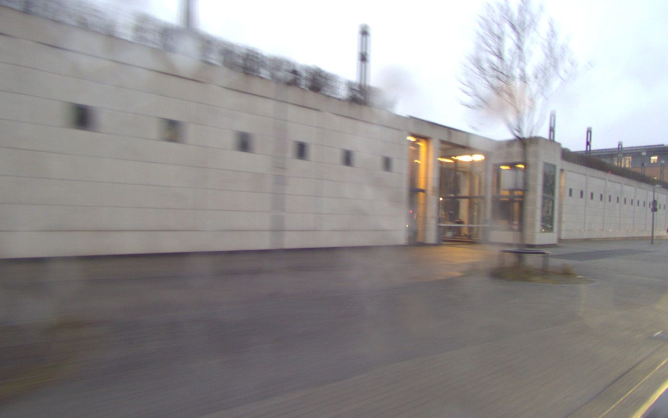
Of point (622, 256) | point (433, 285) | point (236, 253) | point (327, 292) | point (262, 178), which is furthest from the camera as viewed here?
point (622, 256)

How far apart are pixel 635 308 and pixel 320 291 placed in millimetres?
5506

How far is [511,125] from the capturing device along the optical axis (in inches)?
507

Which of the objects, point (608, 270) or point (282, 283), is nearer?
point (282, 283)

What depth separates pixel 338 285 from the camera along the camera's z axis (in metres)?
8.79

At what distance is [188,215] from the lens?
1257cm

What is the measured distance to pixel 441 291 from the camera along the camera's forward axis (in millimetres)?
8730

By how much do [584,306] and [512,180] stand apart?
11.8 metres

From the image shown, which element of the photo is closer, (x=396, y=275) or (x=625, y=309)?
(x=625, y=309)

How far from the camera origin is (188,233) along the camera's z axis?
1255 cm

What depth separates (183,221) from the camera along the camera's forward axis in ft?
40.8

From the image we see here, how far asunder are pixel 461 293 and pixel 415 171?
12.6 meters

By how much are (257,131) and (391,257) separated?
5.82 metres

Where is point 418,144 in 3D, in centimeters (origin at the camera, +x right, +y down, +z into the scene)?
(382, -282, 2097)

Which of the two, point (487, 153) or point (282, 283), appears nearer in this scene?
point (282, 283)

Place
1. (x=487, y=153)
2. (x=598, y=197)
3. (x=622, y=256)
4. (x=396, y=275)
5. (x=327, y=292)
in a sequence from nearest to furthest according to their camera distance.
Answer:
1. (x=327, y=292)
2. (x=396, y=275)
3. (x=622, y=256)
4. (x=487, y=153)
5. (x=598, y=197)

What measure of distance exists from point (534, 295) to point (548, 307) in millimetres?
1039

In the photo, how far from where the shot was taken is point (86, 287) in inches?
275

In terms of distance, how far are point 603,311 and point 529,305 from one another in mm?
1102

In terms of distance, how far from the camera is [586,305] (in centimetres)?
830

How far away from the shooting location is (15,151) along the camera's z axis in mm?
9470

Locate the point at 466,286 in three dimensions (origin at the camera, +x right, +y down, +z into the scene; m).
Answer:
(2.75, 1.57, 9.59)

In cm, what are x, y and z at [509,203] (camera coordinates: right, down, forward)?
(943, -25, 2525)
